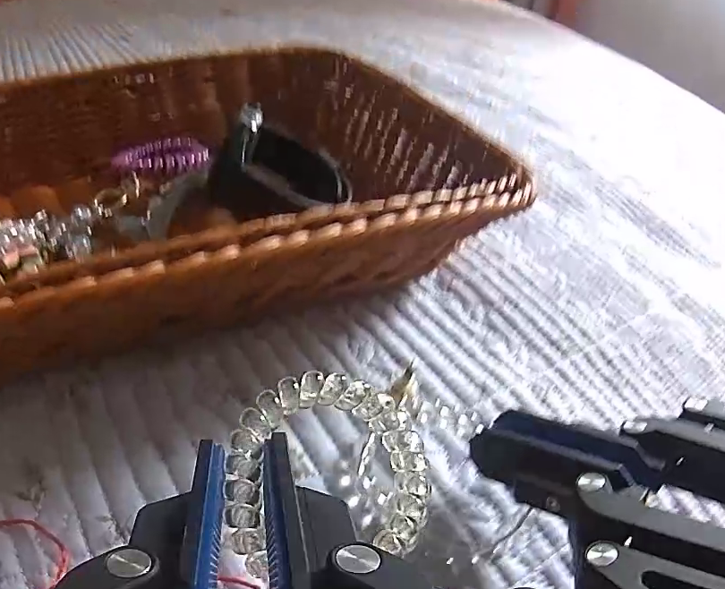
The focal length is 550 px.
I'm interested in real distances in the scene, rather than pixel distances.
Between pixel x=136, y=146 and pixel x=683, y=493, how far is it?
about 12.5 in
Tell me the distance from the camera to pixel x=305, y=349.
about 8.4 in
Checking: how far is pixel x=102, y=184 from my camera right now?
about 10.0 in
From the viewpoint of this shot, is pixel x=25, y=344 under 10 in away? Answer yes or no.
yes
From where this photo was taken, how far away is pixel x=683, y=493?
about 7.5 in
